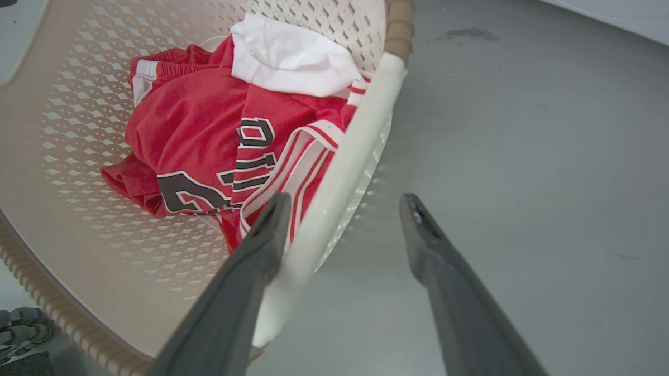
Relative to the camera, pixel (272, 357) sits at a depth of 272 millimeters.
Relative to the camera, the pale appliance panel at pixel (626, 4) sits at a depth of 182 millimeters.
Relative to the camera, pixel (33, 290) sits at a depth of 141 millimeters.
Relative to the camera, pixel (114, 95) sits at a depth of 287 millimeters.
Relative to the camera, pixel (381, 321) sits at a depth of 249 millimeters.
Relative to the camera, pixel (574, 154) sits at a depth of 225 millimeters.
